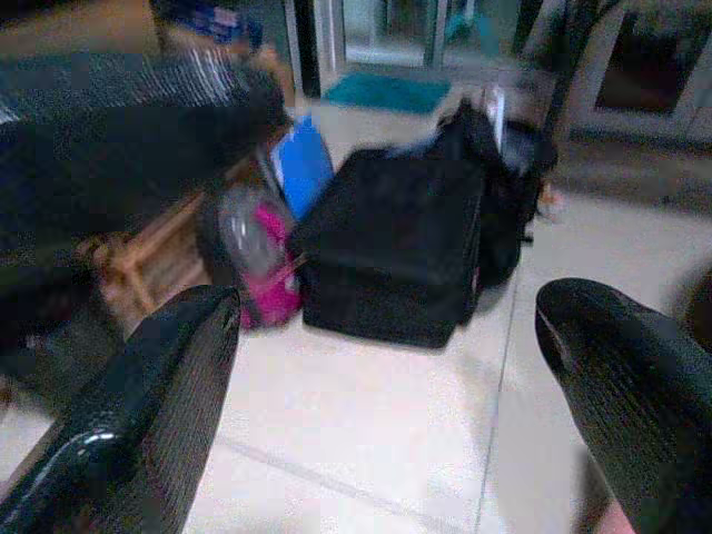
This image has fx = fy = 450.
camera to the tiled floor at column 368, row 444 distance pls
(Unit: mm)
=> ~797mm
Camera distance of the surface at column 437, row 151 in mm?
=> ~1075mm
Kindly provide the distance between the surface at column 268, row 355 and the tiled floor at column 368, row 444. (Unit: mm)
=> ~283mm
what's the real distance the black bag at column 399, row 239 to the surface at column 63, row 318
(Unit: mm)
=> ~671mm
